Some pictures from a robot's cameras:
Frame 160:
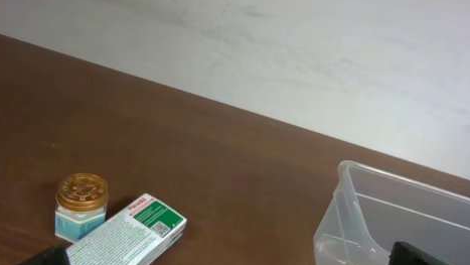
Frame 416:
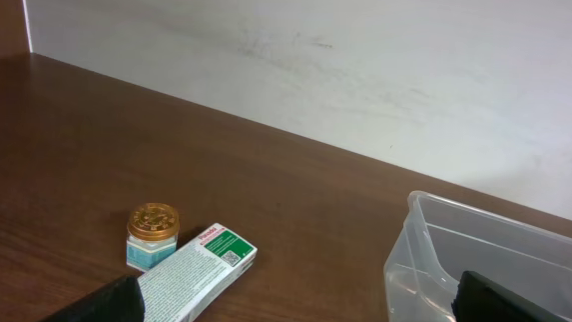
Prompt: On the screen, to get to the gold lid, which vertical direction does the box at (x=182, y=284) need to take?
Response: up

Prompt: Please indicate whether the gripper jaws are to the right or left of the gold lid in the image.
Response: right

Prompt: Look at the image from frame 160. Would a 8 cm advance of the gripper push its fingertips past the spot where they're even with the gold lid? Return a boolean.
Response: False

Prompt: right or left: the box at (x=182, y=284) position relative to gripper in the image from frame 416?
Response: left

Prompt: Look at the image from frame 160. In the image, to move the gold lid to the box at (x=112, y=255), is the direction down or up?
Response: down

